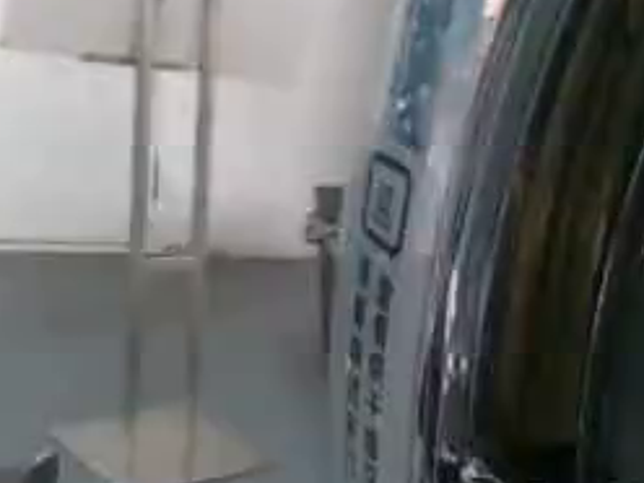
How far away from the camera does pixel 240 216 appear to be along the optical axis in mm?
3238

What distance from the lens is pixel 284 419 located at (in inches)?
63.76

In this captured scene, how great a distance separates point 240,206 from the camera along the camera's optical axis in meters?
3.233

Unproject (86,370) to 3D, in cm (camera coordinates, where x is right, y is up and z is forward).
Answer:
(-52.3, -28.4, 182.3)

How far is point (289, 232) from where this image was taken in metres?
3.311

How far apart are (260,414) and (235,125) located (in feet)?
5.777

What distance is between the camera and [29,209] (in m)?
3.062

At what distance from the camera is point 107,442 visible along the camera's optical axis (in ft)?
4.661

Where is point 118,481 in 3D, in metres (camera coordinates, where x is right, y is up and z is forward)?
(-0.316, -0.370, 1.269)

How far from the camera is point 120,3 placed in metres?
1.284

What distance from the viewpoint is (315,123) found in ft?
10.818

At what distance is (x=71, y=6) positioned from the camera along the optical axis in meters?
1.244

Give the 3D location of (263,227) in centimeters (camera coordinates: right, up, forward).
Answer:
(-23.6, 5.4, 327.4)
